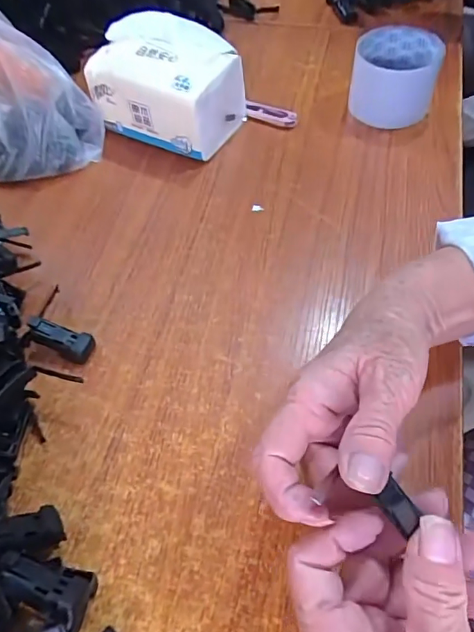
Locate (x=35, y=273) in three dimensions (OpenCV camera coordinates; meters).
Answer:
(-0.173, -0.036, 0.402)

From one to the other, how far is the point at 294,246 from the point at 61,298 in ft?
0.658

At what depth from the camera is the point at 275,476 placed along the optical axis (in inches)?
7.96

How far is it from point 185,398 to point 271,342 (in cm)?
7.8

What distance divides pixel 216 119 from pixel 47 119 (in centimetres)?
15.5

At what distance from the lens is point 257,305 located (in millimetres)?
373

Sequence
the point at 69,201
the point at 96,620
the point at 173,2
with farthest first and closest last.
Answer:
the point at 173,2 > the point at 69,201 > the point at 96,620

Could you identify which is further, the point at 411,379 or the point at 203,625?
the point at 203,625

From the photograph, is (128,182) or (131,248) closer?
(131,248)

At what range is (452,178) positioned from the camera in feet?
1.441

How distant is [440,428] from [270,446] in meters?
0.160

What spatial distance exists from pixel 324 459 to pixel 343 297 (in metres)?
0.181

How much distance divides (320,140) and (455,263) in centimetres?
26.1

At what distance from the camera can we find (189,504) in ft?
0.956

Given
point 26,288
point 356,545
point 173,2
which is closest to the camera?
point 356,545

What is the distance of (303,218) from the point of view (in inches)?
16.62

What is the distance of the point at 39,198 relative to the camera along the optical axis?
45.1 cm

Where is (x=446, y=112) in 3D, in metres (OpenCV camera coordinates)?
(0.223, -0.218, 0.492)

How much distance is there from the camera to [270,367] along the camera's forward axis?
341 mm

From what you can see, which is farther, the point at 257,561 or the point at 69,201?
the point at 69,201

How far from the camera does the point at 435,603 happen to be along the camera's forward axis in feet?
0.546

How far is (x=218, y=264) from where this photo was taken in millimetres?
396

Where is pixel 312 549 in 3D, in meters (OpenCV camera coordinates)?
(0.033, 0.101, 0.198)
